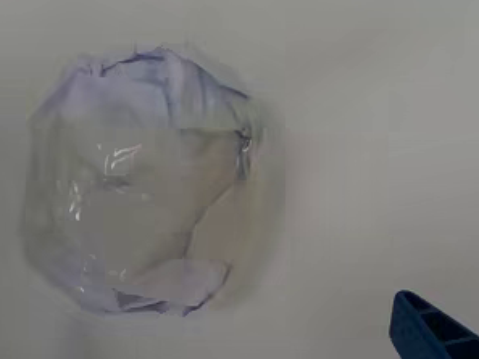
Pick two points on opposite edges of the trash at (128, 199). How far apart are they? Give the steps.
True size ≈ 7.4 cm
Edges: (101, 311), (166, 50)
Size in the image = √((166 − 101)² + (311 − 50)²) = 269 px
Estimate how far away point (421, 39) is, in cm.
23.1
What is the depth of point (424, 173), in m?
0.218
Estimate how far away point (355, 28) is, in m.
0.234
